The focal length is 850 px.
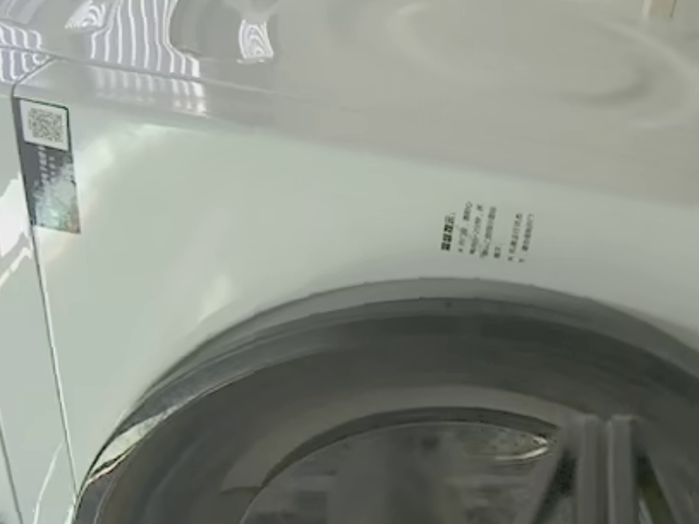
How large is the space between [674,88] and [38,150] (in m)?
0.39

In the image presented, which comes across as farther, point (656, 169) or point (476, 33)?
point (476, 33)

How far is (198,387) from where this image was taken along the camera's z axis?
1.524ft

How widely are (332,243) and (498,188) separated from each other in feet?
0.30

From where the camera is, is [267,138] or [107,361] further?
[107,361]

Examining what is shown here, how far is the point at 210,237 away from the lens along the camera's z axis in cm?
45.8

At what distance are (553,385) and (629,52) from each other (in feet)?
0.99

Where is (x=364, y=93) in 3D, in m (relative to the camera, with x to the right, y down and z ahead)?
(0.010, -0.091, 0.474)

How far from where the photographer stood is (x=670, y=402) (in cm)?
41.9

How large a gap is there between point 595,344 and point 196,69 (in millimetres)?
251

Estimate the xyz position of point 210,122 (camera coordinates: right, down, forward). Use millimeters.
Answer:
(-62, -65, 431)

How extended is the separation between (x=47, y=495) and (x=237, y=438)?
0.15 metres

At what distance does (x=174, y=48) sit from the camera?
1.627 feet

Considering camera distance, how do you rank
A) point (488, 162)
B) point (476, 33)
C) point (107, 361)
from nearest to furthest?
point (488, 162) < point (107, 361) < point (476, 33)

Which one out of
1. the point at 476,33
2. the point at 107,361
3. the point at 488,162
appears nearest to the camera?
the point at 488,162

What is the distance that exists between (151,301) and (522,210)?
7.99 inches

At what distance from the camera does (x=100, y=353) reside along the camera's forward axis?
20.09 inches

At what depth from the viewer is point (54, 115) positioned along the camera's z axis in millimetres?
446

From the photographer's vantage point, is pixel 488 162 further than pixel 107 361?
No

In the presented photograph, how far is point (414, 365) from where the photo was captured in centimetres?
44.5

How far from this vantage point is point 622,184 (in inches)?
16.27

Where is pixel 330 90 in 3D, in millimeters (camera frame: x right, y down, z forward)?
(-8, -92, 473)

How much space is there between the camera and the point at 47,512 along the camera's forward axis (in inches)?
23.04
